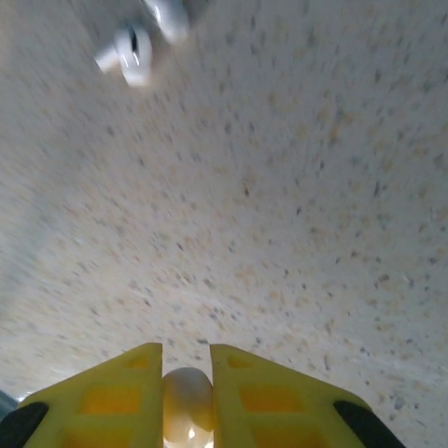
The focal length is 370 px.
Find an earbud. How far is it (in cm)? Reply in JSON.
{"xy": [131, 49], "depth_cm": 15.2}
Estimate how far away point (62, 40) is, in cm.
18.9
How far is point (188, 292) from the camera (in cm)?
17.0
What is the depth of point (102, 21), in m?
0.174
